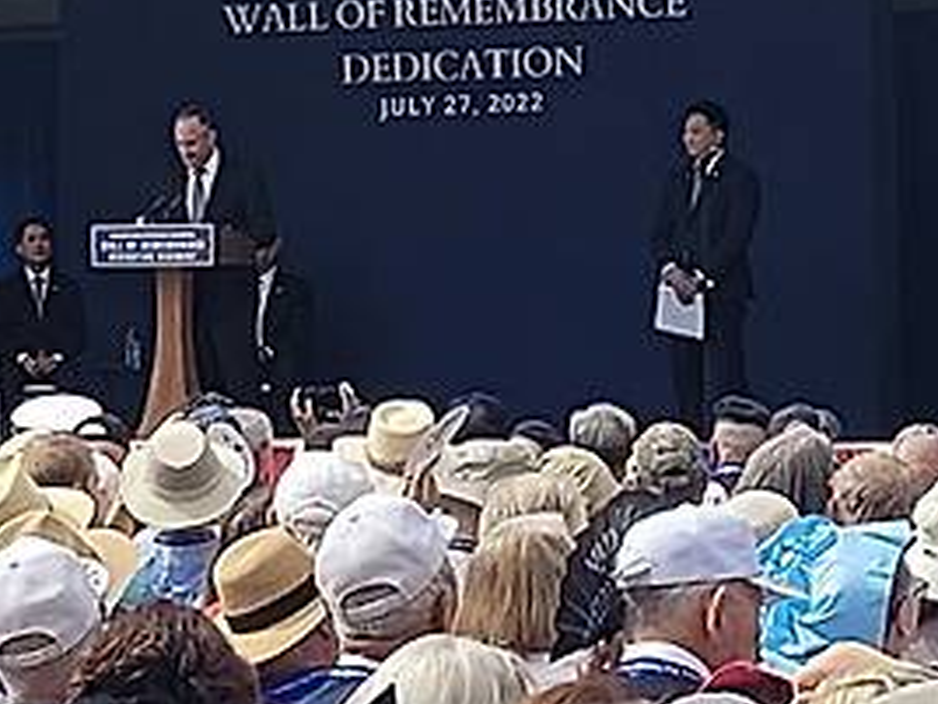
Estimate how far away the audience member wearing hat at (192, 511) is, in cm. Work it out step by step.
Edges: (183, 416), (183, 604)
True size ≈ 36.1 cm
Size in pixels = 604 − 416 = 188 px
Focal length ≈ 3590 px
Depth = focal length × true size ÷ size in pixels = 3590 × 36.1 ÷ 188 = 689.4 cm
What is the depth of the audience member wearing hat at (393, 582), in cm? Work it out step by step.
Edges: (369, 493), (369, 671)
True size ≈ 24.1 cm
Size in pixels = 671 − 493 = 178 px
Depth = focal length × true size ÷ size in pixels = 3590 × 24.1 ÷ 178 = 486.1 cm
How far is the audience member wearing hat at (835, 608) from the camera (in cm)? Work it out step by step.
Edges: (799, 523), (798, 670)
True size ≈ 23.2 cm
Size in pixels = √((799 − 798)² + (670 − 523)²) = 147 px
Depth = focal length × true size ÷ size in pixels = 3590 × 23.2 ÷ 147 = 566.6 cm
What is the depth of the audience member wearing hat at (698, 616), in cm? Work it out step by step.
Edges: (686, 504), (686, 697)
True size ≈ 25.4 cm
Size in pixels = 697 − 504 = 193 px
Depth = focal length × true size ÷ size in pixels = 3590 × 25.4 ÷ 193 = 472.5 cm
